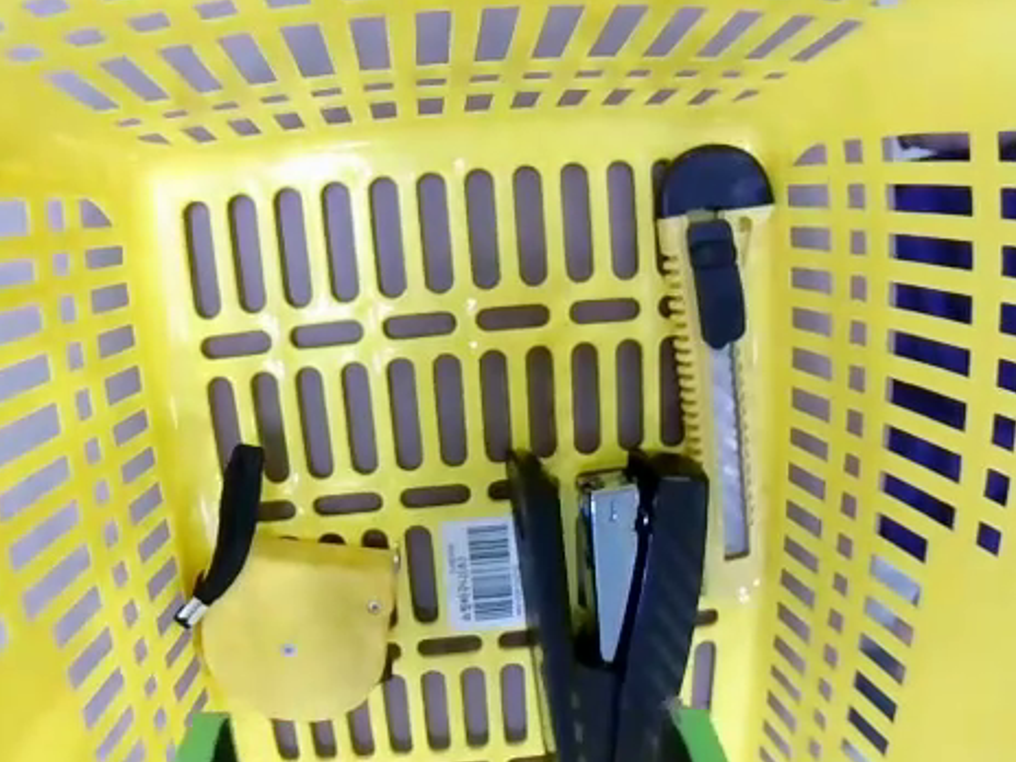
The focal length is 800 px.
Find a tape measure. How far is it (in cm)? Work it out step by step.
Location: (296, 625)
Endpoints: (210, 567), (391, 627)
Apparent size = √((391 - 210)² + (627 - 567)²) = 191 px
Actual size ≈ 5.8 cm
Distance = focal length · actual size / apparent size = 800 · 5.8 / 191 = 24.3 cm
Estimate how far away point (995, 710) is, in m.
0.144
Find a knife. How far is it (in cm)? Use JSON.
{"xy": [723, 312], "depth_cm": 21.7}
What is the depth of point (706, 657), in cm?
27.0
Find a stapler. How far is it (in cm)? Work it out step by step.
Location: (612, 620)
Endpoints: (533, 632), (694, 612)
Apparent size = √((694 - 533)² + (632 - 612)²) = 162 px
Actual size ≈ 4.9 cm
Distance = focal length · actual size / apparent size = 800 · 4.9 / 162 = 24.2 cm
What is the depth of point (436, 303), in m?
0.228
